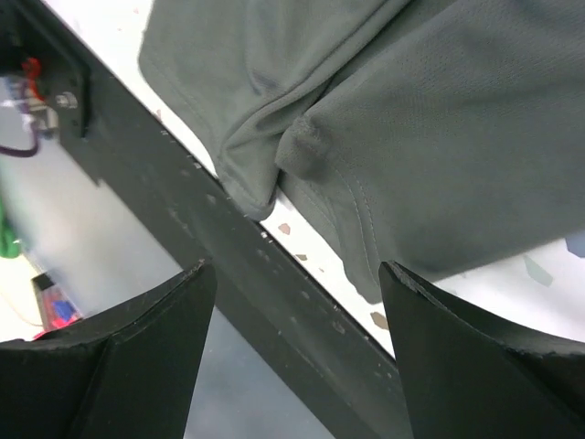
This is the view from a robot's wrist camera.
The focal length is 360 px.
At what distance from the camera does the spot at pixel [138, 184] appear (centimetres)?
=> The camera is 30.2 cm from the spot at pixel [138, 184].
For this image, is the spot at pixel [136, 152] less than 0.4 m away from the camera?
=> yes
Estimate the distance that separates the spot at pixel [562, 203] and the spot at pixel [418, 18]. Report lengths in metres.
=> Straight line: 0.084 m.
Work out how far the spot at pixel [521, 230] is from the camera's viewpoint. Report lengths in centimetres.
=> About 13.8 cm from the camera.
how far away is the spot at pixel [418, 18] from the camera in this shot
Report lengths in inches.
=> Approximately 5.1 in.
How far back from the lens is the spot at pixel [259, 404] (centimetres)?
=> About 34.8 cm.
